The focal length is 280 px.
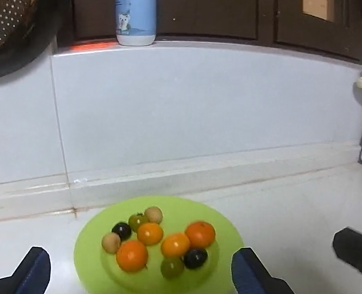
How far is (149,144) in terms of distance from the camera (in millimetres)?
429

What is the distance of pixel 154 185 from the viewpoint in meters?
0.444

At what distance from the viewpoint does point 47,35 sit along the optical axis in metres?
0.293

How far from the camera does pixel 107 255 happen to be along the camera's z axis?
1.044 feet

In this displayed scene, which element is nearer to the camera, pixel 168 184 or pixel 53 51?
pixel 53 51

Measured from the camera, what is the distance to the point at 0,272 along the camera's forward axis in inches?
10.68

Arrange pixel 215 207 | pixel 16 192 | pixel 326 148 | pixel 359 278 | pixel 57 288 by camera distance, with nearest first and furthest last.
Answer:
pixel 57 288
pixel 359 278
pixel 16 192
pixel 215 207
pixel 326 148

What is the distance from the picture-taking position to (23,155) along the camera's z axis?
360 mm

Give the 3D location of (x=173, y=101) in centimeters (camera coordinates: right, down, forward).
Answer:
(-1.0, -7.0, 41.4)

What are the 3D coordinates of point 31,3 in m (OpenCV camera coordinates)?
(-0.163, -0.173, 0.251)

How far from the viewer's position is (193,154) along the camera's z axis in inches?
18.25

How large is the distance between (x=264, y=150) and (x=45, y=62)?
0.410 metres

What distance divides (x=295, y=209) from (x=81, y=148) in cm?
36.9

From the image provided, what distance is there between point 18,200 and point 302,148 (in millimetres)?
553

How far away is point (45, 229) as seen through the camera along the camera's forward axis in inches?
14.25

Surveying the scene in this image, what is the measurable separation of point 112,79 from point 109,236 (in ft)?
0.700

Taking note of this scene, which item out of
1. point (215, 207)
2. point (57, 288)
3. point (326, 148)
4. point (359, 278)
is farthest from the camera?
point (326, 148)

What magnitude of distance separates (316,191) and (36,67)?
0.535m

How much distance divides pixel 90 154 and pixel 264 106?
1.012 feet

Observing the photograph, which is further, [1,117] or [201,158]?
[201,158]

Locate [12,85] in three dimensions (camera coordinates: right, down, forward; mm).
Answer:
(-225, -91, 316)

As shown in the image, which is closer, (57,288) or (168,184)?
(57,288)

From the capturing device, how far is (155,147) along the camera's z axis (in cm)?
43.3
